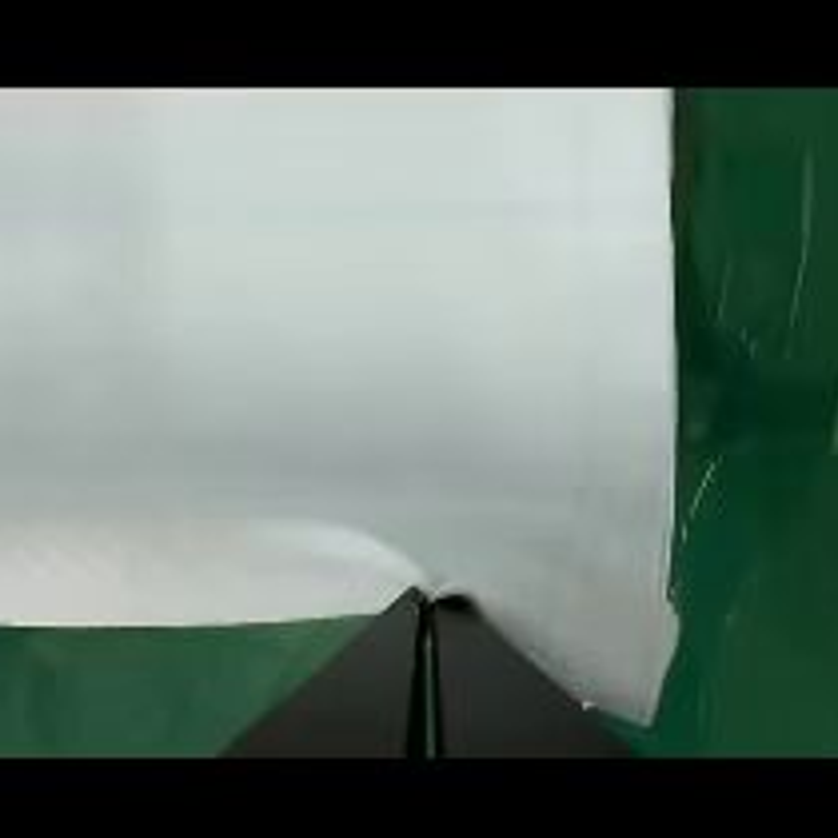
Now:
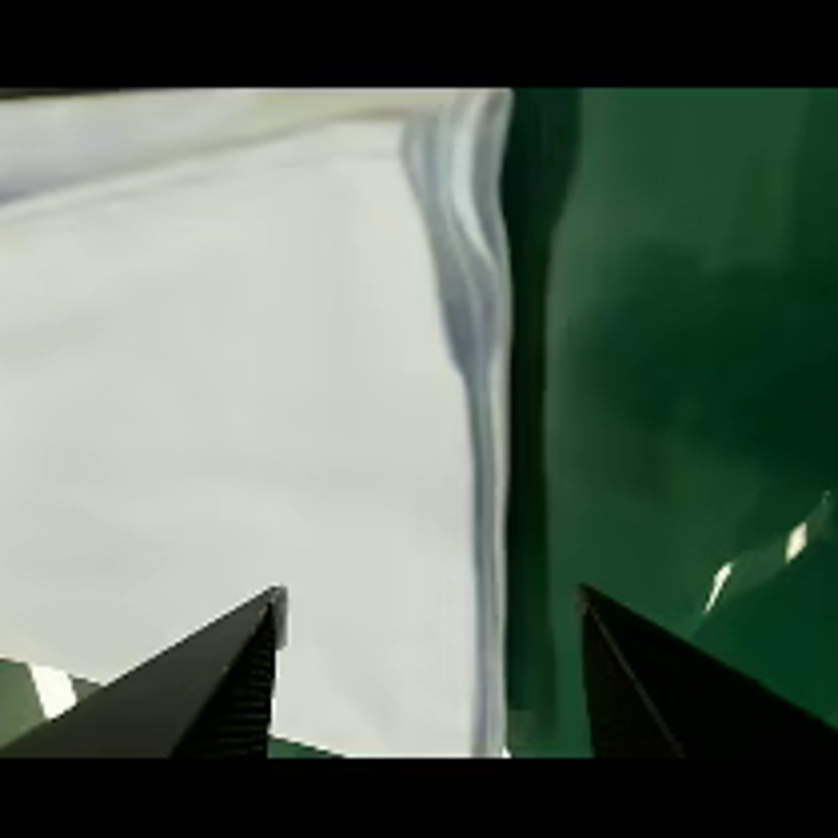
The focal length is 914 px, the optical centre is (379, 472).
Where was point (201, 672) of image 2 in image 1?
on the gripper
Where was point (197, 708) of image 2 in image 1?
on the gripper
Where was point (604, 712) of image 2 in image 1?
on the gripper
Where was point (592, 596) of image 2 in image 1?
on the gripper
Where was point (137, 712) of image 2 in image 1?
on the gripper
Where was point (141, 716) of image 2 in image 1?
on the gripper
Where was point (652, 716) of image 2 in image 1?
on the gripper
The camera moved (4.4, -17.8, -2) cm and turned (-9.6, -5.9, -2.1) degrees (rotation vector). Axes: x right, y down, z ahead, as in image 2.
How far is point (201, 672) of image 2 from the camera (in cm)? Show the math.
Same point in image 1: it moves with the camera, so can't triangulate
Estimated depth: about 12.9 cm
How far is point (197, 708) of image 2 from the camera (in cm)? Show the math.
Same point in image 1: it moves with the camera, so can't triangulate
Estimated depth: about 12.1 cm
